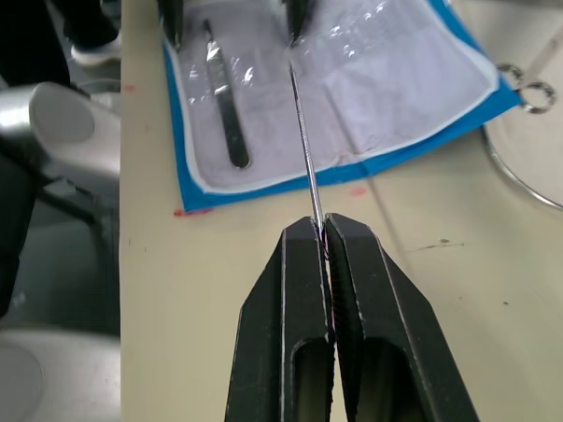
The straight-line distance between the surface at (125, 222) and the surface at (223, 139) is 0.070 m.
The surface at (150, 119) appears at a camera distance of 0.220 m.
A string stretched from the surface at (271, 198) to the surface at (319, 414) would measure 0.141 m.
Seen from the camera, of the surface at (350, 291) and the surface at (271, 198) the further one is the surface at (271, 198).
